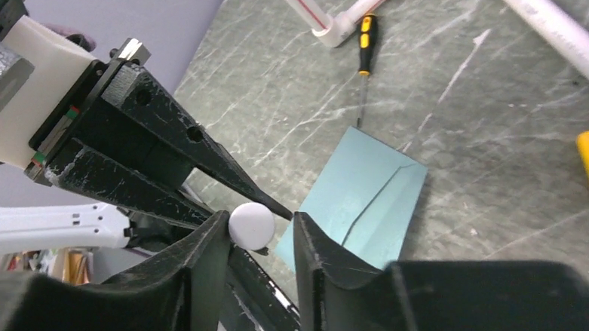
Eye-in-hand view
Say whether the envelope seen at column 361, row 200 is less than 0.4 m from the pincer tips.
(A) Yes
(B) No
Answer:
A
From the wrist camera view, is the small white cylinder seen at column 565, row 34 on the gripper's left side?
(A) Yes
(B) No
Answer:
B
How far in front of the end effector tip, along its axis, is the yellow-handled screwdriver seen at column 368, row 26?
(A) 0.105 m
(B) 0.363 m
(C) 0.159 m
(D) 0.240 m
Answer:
B
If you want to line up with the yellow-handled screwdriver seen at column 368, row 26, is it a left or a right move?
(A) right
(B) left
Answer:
A
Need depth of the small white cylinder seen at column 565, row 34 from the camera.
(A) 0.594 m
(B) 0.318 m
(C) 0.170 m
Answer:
B
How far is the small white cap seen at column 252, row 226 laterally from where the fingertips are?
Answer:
0.004 m left
